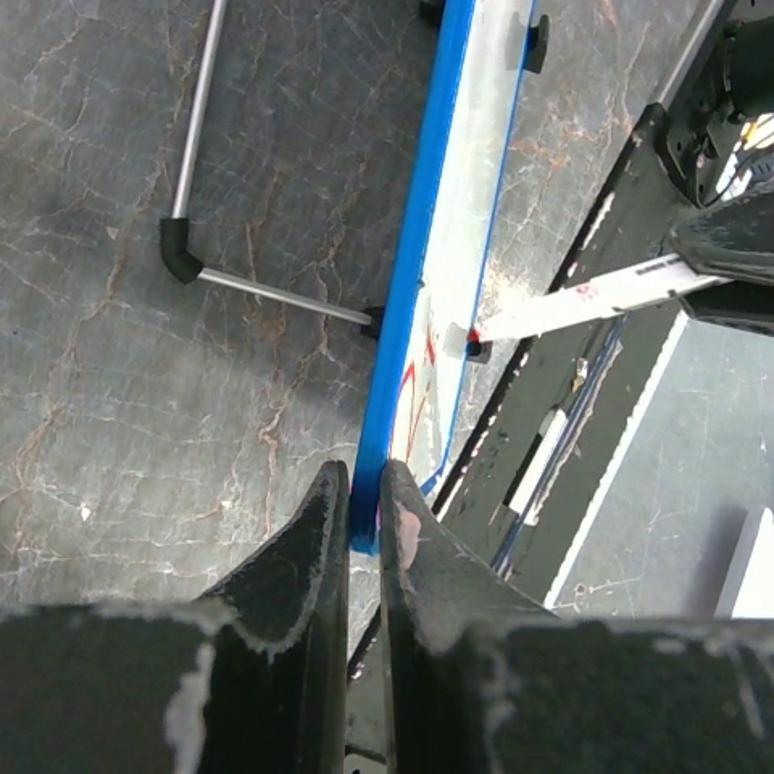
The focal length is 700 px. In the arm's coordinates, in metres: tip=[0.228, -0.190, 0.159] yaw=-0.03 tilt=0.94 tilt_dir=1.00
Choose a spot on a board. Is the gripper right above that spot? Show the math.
Board: pixel (445, 186)
Where the gripper would land: (143, 401)
Error right in the picture ≈ 0.015 m
Error up in the picture ≈ 0.061 m
Picture right, in the arm's axes = (cos(yaw), sin(yaw)) = (cos(-0.03), sin(-0.03)) = (1.000, -0.030)
Picture up, in the arm's axes = (-sin(yaw), cos(yaw)) = (0.030, 1.000)
Move = error right · picture right + error up · picture up = 0.015 · (1.000, -0.030) + 0.061 · (0.030, 1.000) = (0.017, 0.061) m
Goal = tip + move = (0.228, -0.190) + (0.017, 0.061) = (0.245, -0.129) m
Distance to move = √(0.017² + 0.061²) = 0.063 m
Lined up (within 0.02 m)? 0.063 ≥ 0.02, so no
